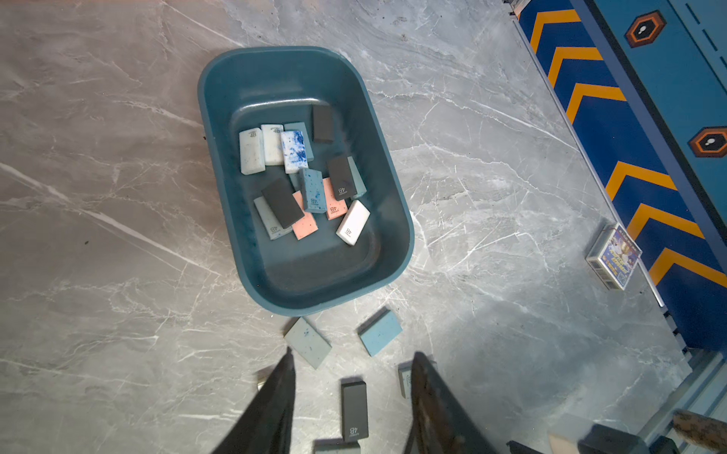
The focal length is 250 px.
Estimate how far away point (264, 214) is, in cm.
26.8
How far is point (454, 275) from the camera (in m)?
0.330
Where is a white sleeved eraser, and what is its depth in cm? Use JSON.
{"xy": [251, 137], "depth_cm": 27.8}
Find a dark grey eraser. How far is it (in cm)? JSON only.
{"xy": [276, 193], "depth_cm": 26.4}
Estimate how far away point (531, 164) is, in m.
0.419
